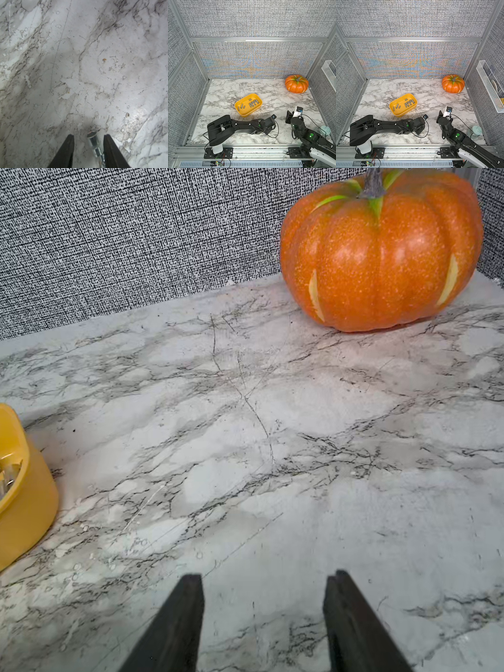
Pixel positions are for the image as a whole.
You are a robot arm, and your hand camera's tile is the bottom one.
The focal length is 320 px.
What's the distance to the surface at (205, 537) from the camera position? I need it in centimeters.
27.9
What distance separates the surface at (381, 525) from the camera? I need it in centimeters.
25.3
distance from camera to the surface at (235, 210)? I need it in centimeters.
51.0
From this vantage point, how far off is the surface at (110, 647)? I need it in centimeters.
24.2
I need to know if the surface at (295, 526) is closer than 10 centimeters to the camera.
no
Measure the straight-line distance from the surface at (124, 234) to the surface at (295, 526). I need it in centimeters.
51.1
